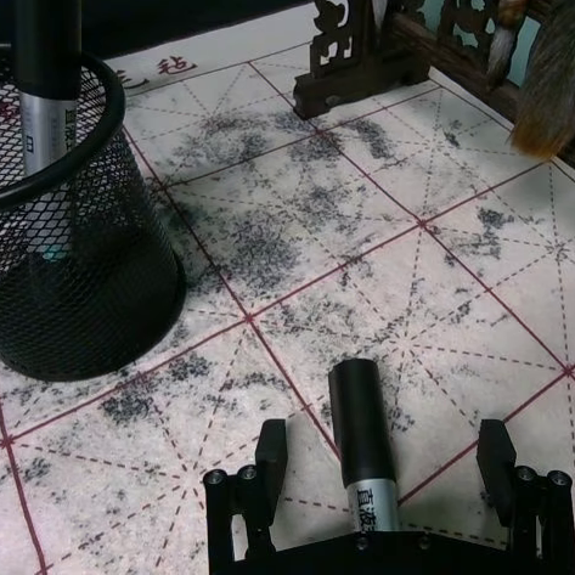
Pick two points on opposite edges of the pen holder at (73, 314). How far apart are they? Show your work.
Physical size ≈ 10.8 cm
Edge pixels: (79, 97), (79, 378)
Size in the image = 378 - 97 = 281 px
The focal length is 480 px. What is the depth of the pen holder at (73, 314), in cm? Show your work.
Distance = focal length · physical size / size in the image = 480 · 10.8 / 281 = 18.4 cm
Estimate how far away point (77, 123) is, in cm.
17.3
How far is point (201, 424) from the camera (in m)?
0.187
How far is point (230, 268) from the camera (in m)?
0.233
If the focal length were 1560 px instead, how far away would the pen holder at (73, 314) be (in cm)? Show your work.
Distance = focal length · physical size / size in the image = 1560 · 10.8 / 281 = 60.0 cm
